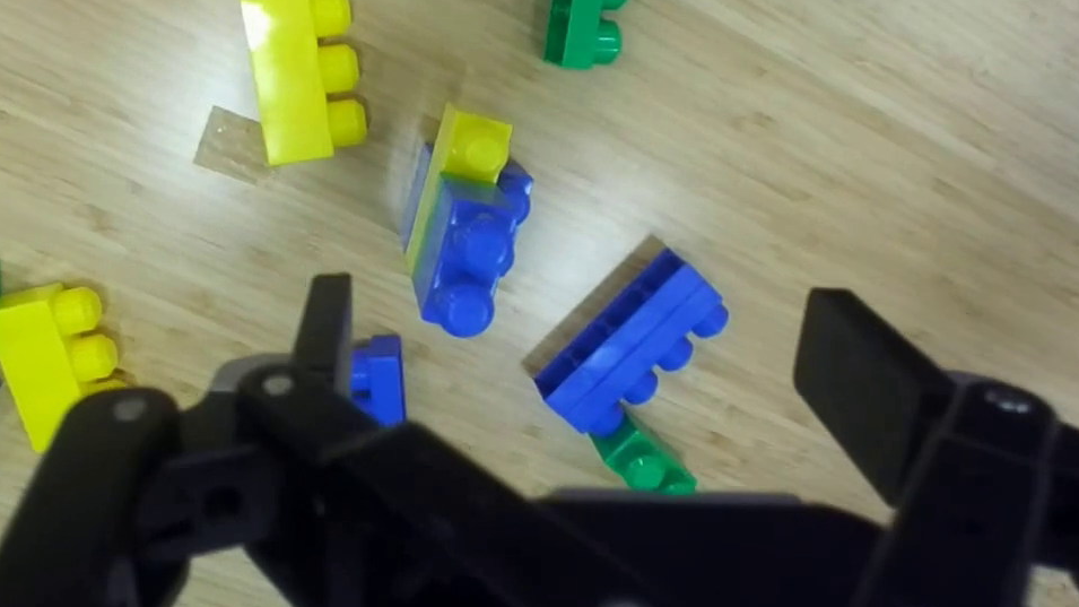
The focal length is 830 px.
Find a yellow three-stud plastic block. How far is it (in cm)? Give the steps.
Location: (304, 71)
Opposite edges: (255, 80), (357, 64)
Apparent span = √((357 - 255)² + (80 - 64)²) = 103 px
Actual span ≈ 5.7 cm
Distance from the camera = focal length · actual span / apparent span = 830 · 5.7 / 103 = 45.9 cm
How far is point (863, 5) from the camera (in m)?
0.511
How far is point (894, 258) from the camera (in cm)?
56.1
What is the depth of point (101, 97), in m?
0.478
